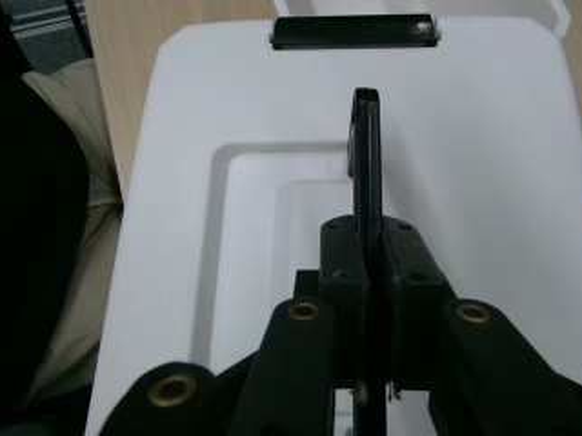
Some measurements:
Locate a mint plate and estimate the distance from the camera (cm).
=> No mint plate in view, so I can't say.
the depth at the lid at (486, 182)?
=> 12.4 cm.
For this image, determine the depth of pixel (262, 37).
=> 16.8 cm.
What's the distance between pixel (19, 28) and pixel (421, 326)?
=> 162.7 cm.
